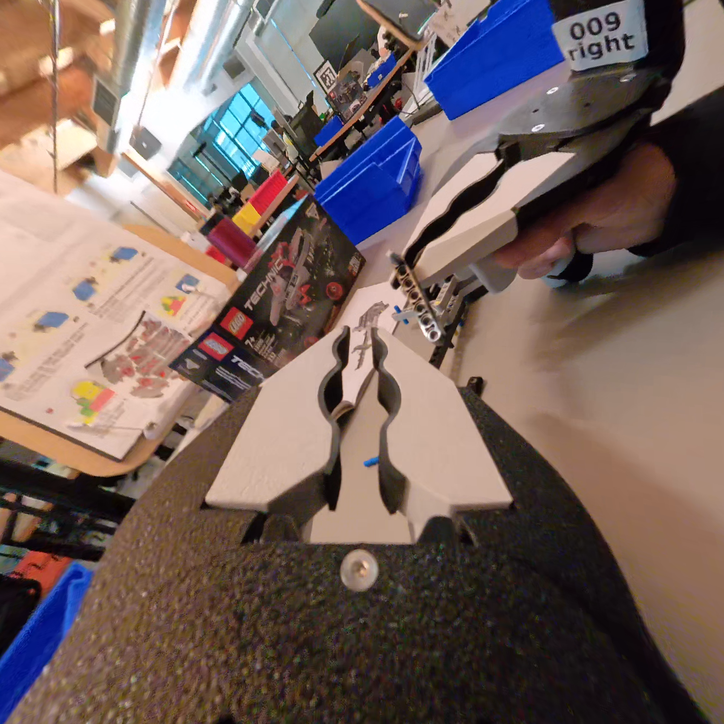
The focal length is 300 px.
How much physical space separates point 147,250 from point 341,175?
0.45m

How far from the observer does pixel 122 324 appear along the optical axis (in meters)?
0.43

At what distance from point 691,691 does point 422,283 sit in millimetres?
190

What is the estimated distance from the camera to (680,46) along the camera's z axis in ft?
0.50

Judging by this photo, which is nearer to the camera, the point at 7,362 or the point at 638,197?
the point at 638,197

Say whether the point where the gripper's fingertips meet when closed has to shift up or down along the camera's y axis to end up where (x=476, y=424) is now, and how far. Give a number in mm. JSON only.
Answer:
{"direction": "down", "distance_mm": 32}

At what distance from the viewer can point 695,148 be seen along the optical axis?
15.7 centimetres

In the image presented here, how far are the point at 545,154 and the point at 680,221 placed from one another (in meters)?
0.10

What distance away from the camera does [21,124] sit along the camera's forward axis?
3898 millimetres

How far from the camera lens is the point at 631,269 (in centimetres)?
21.5

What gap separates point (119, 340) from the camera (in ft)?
1.37

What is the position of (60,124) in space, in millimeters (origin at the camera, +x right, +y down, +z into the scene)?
(-4668, -3671, 4697)

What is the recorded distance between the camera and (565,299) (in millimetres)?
235

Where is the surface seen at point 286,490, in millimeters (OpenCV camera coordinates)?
(-16, 28, 66)

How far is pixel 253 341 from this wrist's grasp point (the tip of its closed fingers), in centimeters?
26.6

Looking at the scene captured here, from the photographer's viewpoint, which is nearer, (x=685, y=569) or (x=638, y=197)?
(x=685, y=569)

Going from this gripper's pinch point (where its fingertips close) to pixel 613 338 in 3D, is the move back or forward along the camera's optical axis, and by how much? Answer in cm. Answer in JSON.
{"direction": "forward", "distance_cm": 4.4}

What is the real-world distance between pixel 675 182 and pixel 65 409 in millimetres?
598

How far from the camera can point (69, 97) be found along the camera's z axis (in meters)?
4.28

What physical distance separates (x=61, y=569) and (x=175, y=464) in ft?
12.08

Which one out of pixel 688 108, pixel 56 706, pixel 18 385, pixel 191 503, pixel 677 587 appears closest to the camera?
pixel 56 706

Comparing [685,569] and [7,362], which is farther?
[7,362]

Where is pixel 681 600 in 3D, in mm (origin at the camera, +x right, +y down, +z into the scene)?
(128, 96, 122)

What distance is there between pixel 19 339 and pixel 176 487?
1.664ft

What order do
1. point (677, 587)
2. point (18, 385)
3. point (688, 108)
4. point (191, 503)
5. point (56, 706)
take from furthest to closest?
point (18, 385)
point (688, 108)
point (677, 587)
point (191, 503)
point (56, 706)

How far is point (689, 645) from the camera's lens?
0.12 meters

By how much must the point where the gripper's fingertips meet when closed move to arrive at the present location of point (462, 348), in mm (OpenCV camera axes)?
(91, 2, 121)
